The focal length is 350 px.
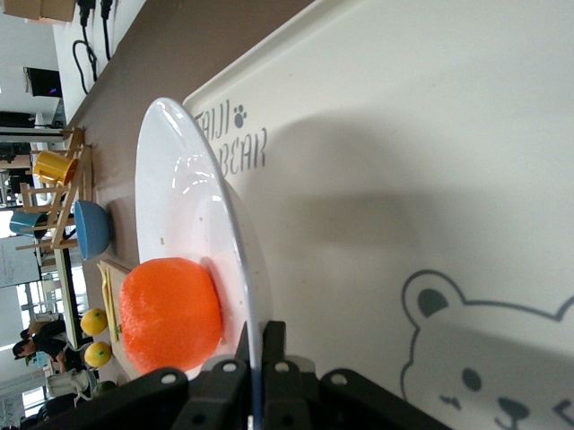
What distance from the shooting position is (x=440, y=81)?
0.158m

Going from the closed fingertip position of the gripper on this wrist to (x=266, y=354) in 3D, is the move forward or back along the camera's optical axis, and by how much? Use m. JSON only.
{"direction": "back", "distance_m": 0.035}

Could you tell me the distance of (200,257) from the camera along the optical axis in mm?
242

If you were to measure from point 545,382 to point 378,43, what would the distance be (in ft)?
0.570

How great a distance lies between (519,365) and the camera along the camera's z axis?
0.146m

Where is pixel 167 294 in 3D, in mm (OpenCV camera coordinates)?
(-73, 47, 208)

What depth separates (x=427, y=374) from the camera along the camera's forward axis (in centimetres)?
18.1

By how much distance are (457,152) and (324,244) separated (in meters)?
0.102

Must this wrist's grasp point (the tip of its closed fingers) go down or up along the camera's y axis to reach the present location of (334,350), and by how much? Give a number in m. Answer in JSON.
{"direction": "down", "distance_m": 0.031}

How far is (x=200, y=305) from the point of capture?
0.213m

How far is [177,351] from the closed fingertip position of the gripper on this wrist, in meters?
0.070

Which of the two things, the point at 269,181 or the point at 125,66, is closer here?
the point at 269,181

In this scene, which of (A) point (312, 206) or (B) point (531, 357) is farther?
(A) point (312, 206)

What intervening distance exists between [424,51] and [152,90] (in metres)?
0.388

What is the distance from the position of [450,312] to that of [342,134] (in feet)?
0.372

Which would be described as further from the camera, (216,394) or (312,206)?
(312,206)

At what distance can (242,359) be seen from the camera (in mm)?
126

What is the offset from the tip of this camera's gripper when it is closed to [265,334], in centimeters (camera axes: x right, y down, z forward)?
(0.1, -1.1, -2.0)

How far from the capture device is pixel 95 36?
2.194 ft

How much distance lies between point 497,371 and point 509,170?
0.089 m

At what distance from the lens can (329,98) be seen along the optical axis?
8.33 inches

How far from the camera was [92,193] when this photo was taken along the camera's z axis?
86.6 centimetres

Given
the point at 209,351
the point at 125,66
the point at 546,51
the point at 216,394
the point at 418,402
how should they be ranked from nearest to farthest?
1. the point at 216,394
2. the point at 546,51
3. the point at 418,402
4. the point at 209,351
5. the point at 125,66

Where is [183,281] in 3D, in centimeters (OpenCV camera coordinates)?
(-6.6, 4.1, 21.6)

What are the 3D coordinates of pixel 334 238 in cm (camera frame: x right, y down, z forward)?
(2.9, 1.4, 22.2)

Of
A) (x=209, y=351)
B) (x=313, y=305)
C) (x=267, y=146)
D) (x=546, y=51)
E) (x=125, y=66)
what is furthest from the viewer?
(x=125, y=66)

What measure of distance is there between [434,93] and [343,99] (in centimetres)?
5.6
